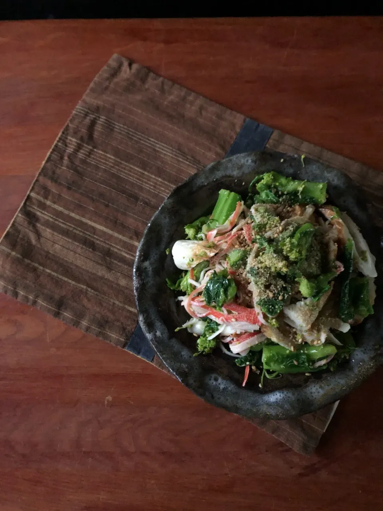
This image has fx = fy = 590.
Depth estimate for the sliced white vegetable at (360, 249), please. Report lengths in millimetres. Number only.
=> 470
